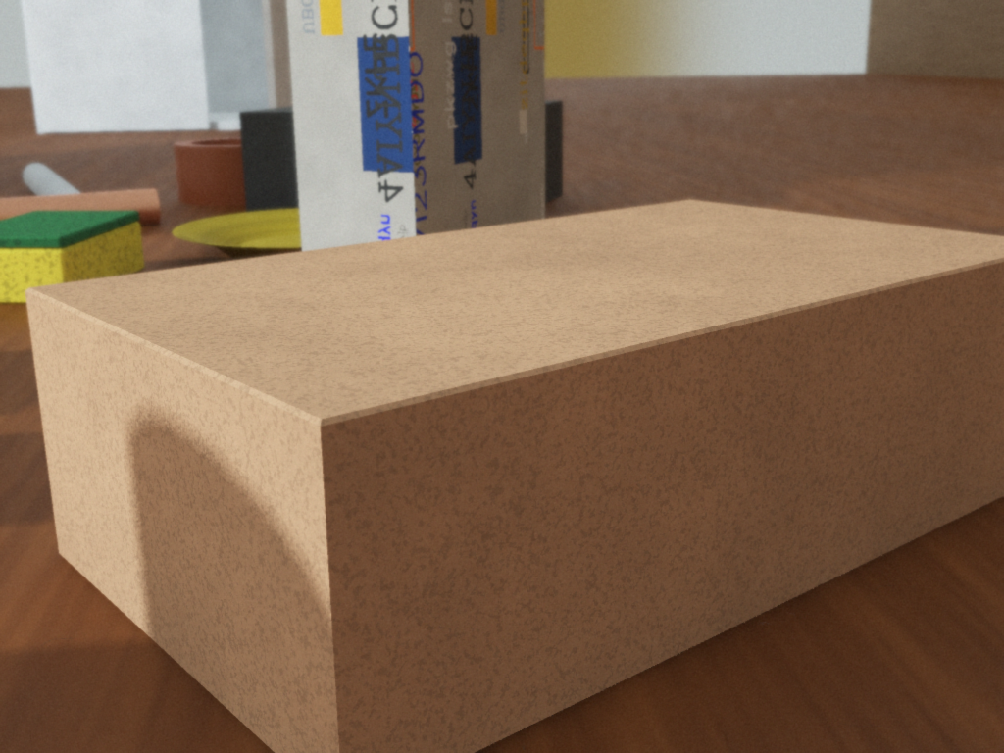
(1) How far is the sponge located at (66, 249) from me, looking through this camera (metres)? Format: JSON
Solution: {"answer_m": 0.573}
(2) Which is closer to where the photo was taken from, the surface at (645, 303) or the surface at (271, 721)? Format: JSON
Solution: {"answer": "surface at (271, 721)"}
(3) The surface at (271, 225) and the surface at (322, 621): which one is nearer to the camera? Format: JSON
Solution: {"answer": "surface at (322, 621)"}
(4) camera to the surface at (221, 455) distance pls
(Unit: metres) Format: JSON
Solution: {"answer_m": 0.199}
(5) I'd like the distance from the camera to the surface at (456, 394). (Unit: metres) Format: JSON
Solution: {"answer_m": 0.185}
